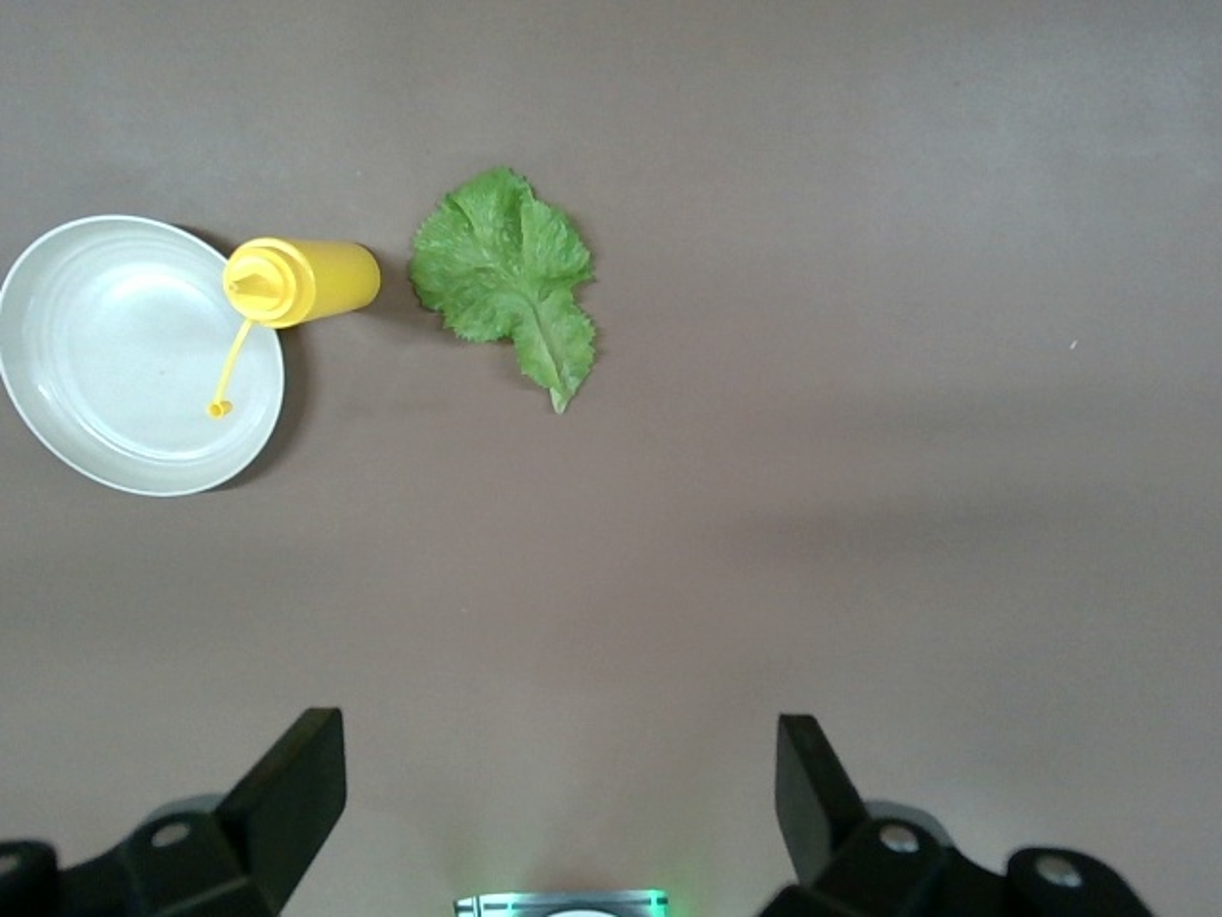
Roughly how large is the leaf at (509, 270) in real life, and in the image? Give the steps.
Physical span ≈ 13.9 cm
Opposite edges: (434, 212), (592, 335)
Span in the image = sqrt((592 - 434)^2 + (335 - 212)^2) = 200 px
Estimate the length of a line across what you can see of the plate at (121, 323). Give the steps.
Physical span ≈ 19.9 cm
Opposite edges: (50, 231), (221, 482)
Span in the image = sqrt((221 - 50)^2 + (482 - 231)^2) = 304 px
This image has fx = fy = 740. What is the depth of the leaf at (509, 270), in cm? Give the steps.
Distance from the camera = focal length * physical span / span in the image = 740 * 13.9 / 200 = 51.4 cm
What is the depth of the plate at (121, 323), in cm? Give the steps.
Distance from the camera = focal length * physical span / span in the image = 740 * 19.9 / 304 = 48.4 cm
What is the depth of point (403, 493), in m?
0.572
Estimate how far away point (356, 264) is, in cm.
47.5
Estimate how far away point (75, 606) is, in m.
0.593
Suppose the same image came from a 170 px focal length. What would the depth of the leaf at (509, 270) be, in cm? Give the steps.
Distance from the camera = focal length * physical span / span in the image = 170 * 13.9 / 200 = 11.8 cm
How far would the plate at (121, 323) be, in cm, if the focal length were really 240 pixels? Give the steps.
Distance from the camera = focal length * physical span / span in the image = 240 * 19.9 / 304 = 15.7 cm
